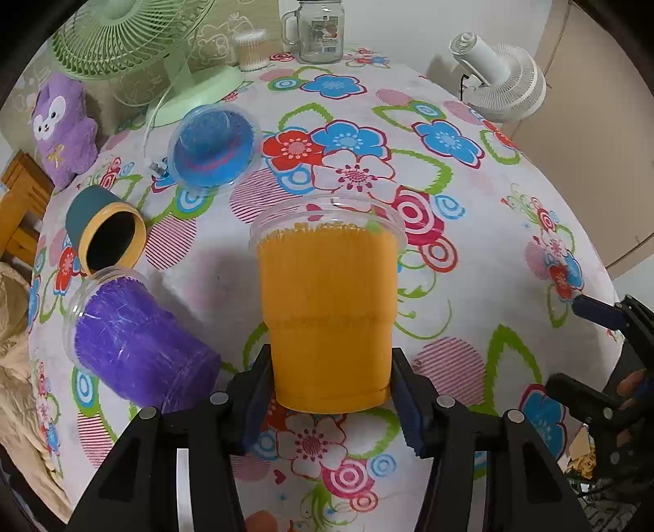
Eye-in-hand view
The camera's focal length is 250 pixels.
Query: Mirror this picture across its vertical midline: is the purple cup located at (x=135, y=339) now right or left of centre?
Result: Right.
Query: Would it be a mistake to say the blue cup located at (x=212, y=149) is farther from the camera than the purple cup located at (x=135, y=339)?
Result: No.
Query: Poking the orange plastic cup located at (x=328, y=311) so it drifts toward the purple cup located at (x=135, y=339): left or right side, as the camera sees it?
Result: Right.
Query: Which way should I push the orange plastic cup located at (x=328, y=311) to get it farther from the blue cup located at (x=212, y=149): left or right, from the camera's view?
Result: Right.
Query: Should the camera pan right to bring the blue cup located at (x=212, y=149) to the centre of the shot?
Result: No.
